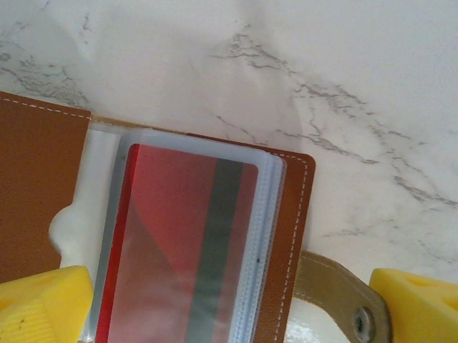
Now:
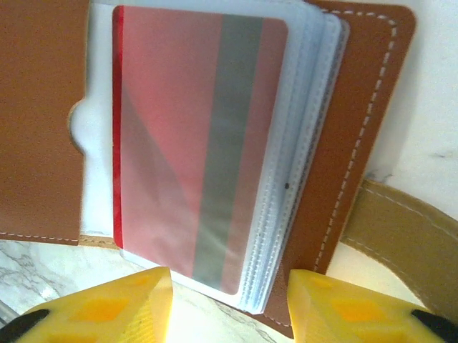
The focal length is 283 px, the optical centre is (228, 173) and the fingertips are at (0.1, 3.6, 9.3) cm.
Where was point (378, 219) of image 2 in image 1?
[312, 275]
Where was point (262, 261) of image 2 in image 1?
[243, 326]
